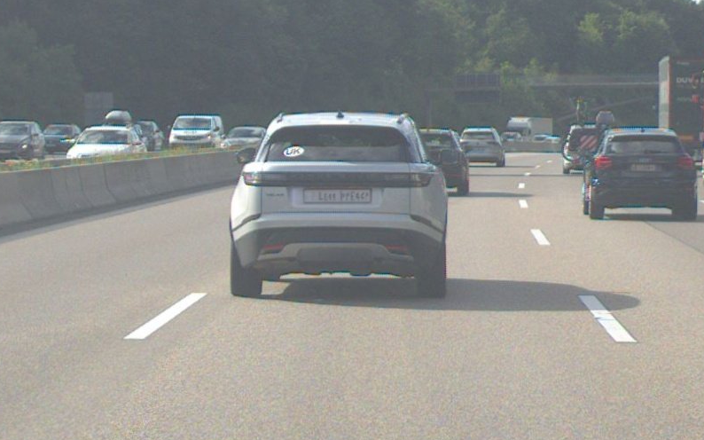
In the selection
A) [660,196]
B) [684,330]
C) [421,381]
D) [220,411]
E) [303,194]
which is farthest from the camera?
[660,196]

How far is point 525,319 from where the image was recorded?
2411 cm

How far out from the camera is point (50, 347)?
820 inches

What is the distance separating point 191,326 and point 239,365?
3.78m

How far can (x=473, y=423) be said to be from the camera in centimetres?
1566

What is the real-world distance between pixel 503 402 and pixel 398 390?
0.89m

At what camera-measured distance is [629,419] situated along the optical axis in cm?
1594

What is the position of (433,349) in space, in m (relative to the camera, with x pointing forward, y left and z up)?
(20.72, -0.55, -0.87)

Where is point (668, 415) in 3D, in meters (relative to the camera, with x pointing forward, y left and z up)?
(16.29, -1.70, -1.04)

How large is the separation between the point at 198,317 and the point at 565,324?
2.95 meters

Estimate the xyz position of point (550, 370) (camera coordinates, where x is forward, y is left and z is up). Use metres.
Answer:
(19.17, -1.25, -0.94)

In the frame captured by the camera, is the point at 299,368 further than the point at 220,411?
Yes

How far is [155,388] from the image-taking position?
17604 millimetres

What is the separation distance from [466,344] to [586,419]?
540 centimetres

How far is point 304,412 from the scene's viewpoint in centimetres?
1630

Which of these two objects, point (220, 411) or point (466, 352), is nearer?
point (220, 411)

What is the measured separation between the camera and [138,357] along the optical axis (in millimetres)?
19877

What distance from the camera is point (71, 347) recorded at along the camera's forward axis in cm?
2086

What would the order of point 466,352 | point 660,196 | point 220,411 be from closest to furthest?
point 220,411 < point 466,352 < point 660,196

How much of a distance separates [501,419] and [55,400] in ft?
8.60

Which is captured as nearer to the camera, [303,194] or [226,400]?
[226,400]

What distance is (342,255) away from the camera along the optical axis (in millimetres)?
24816

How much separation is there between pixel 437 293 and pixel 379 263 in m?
2.73
